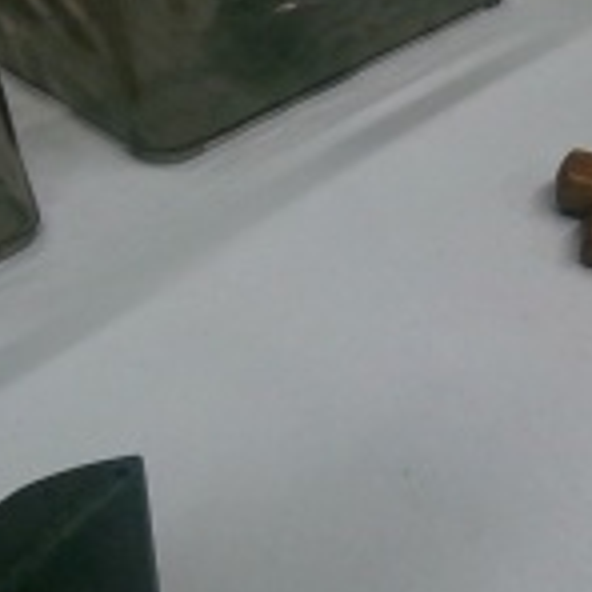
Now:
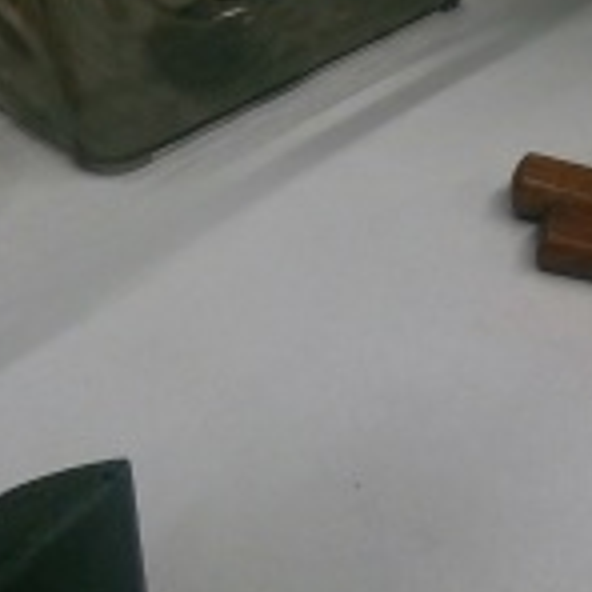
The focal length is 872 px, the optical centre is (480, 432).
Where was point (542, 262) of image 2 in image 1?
[586, 257]
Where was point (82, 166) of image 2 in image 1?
[137, 155]
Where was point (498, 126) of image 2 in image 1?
[544, 121]
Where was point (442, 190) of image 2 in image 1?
[487, 184]
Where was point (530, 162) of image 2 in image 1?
[574, 157]
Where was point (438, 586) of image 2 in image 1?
[483, 572]
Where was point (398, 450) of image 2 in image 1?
[444, 439]
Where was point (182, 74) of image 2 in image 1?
[235, 66]
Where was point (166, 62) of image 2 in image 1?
[221, 54]
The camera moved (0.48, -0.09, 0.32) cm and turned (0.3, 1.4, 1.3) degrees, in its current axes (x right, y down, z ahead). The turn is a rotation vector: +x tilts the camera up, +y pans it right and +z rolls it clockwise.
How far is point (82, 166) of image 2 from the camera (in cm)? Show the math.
Match in image 1: (137, 155)
Lens distortion: small
With the camera's turn undone = (137, 155) rotated by (-0.3, -1.4, -1.3) degrees = (107, 165)
Disparity in x = 107 - 82 = 25 px
Pixels from centre = 107 - 480 = -373 px
Depth = (focal length * move right - pixels from centre * move ahead) / disparity = (872 * 0.48 - (-373) * 0.32) / 25 = (418.56 - (-119.36)) / 25 = 537.92 / 25 = 21.5 cm
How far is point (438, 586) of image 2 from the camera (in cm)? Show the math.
Match in image 1: (483, 572)
Lens distortion: small
With the camera's turn undone = (483, 572) rotated by (-0.3, -1.4, -1.3) degrees = (465, 577)
Disparity in x = 465 - 438 = 27 px
Pixels from centre = 465 - 480 = -15 px
Depth = (focal length * move right - pixels from centre * move ahead) / disparity = (872 * 0.48 - (-15) * 0.32) / 27 = (418.56 - (-4.8)) / 27 = 423.36 / 27 = 15.7 cm
